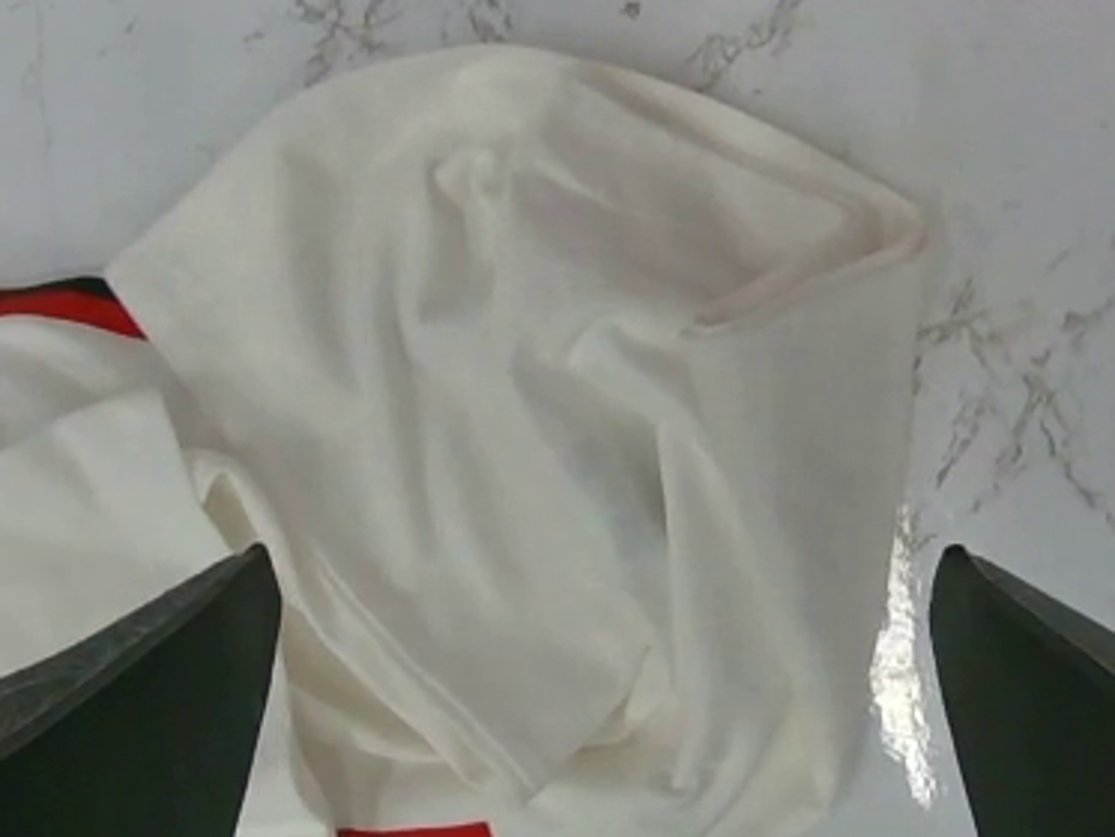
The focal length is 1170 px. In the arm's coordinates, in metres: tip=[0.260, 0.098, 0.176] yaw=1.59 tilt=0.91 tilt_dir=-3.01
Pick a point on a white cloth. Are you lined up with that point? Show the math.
White cloth: pixel (530, 342)
Going straight down, the gripper lands at: (687, 527)
Gap right in the picture: about -0.042 m
Gap up in the picture: about 0.049 m
Picture right, in the arm's axes = (cos(yaw), sin(yaw)) = (cos(1.59), sin(1.59)) = (-0.019, 1.000)
Picture up, in the arm's axes = (-sin(yaw), cos(yaw)) = (-1.000, -0.019)
Move = gap right * picture right + gap up * picture up = -0.042 * (-0.019, 1.000) + 0.049 * (-1.000, -0.019) = (-0.048, -0.043) m
Target = tip + move = (0.260, 0.098) + (-0.048, -0.043) = (0.212, 0.055) m
Distance to move = sqrt((-0.048)^2 + (-0.043)^2) = 0.064 m
Lined up (within 0.02 m)? 0.064 >= 0.02, so no
